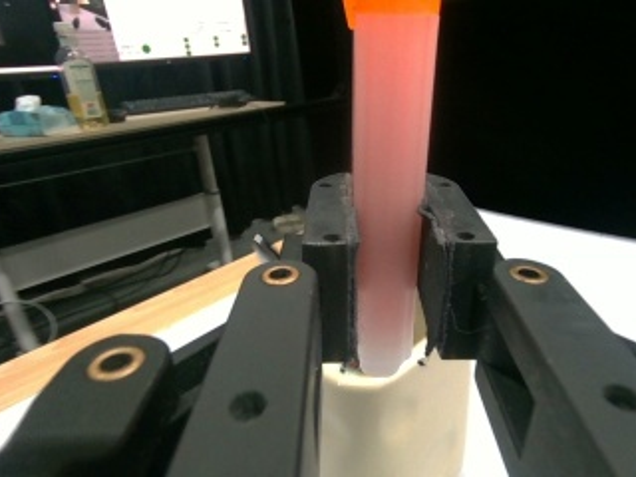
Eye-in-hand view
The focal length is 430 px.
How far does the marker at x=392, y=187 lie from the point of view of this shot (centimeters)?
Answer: It's about 9.1 cm away.
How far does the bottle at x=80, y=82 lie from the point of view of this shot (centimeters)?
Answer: It's about 112.6 cm away.
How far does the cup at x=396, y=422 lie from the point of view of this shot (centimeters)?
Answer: It's about 15.7 cm away.
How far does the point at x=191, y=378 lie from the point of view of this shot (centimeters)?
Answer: It's about 7.2 cm away.
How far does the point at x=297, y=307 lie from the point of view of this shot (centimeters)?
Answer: It's about 6.9 cm away.
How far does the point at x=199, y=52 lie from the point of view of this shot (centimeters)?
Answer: It's about 160.1 cm away.
